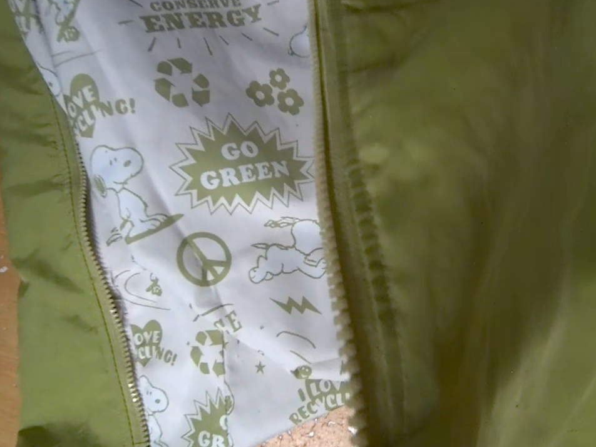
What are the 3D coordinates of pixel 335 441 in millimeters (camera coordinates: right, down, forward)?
(27, 140, 276)

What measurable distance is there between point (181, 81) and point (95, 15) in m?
0.052

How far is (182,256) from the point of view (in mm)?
257

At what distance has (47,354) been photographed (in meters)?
0.324

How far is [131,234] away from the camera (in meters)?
0.250

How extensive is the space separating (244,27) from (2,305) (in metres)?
0.274

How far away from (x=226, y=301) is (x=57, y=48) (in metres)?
0.160

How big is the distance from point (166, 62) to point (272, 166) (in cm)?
7.9

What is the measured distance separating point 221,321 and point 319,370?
6.6 centimetres

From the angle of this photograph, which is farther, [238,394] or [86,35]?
[238,394]

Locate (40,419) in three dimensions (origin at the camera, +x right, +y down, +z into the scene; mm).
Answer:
(-179, 132, 318)

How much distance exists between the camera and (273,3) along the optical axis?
29.3cm

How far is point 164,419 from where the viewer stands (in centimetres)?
30.2

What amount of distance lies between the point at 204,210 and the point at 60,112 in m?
0.169

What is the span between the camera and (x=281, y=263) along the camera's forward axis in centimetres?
26.9

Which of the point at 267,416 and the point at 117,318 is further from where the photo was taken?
the point at 117,318

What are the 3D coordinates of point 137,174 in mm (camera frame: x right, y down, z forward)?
(-86, -24, 251)

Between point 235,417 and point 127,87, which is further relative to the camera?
point 235,417

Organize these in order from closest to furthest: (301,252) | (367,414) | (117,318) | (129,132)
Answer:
(367,414) → (129,132) → (301,252) → (117,318)

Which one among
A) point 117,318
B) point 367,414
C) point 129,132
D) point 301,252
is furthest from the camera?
point 117,318

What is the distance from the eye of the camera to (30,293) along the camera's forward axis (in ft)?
1.096

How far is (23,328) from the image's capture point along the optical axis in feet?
1.088

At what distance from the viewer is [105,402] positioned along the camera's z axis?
31.3 cm
